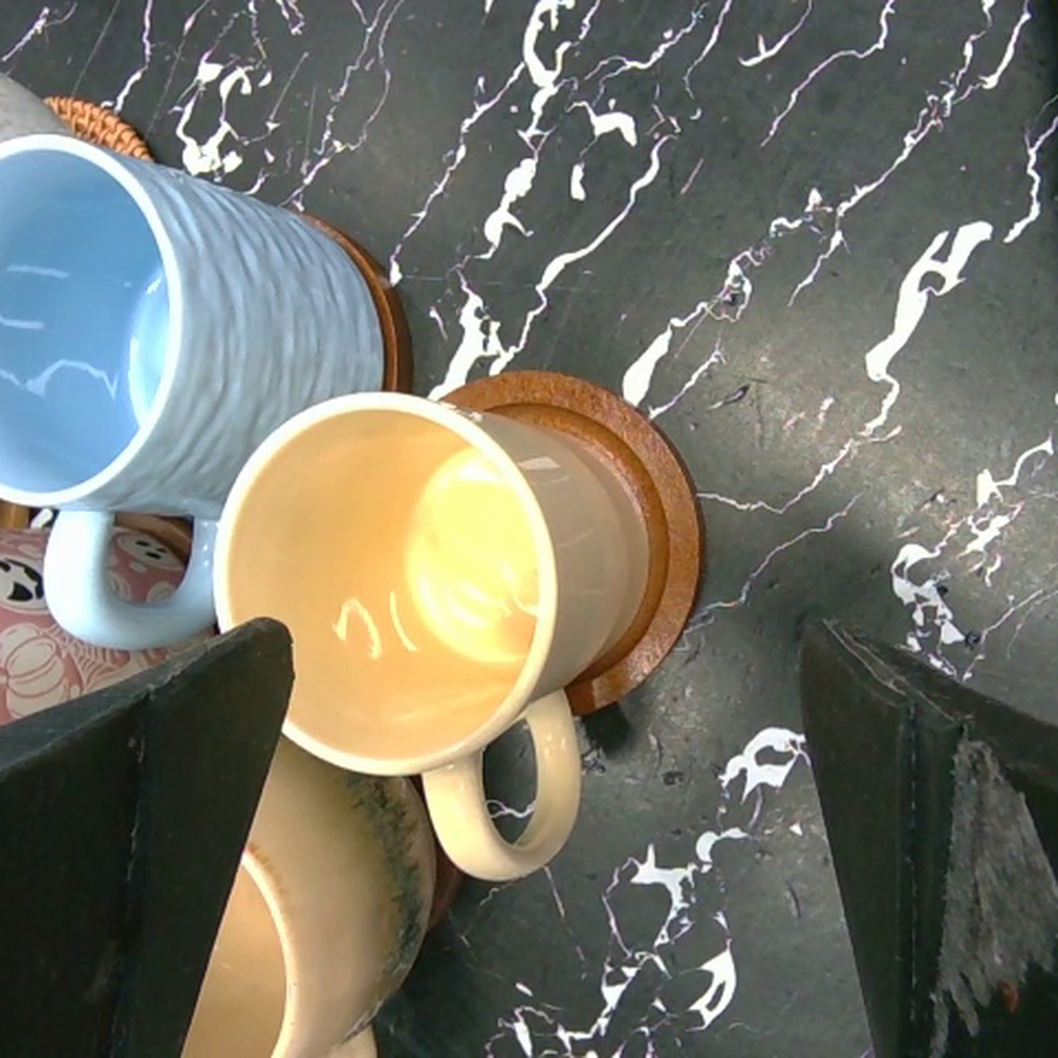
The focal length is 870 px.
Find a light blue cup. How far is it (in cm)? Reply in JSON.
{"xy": [120, 320], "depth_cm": 26.8}
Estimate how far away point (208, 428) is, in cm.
21.9
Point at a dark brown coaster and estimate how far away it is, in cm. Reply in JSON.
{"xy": [580, 408], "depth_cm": 26.4}
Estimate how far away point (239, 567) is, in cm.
19.3
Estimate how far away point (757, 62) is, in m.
0.258
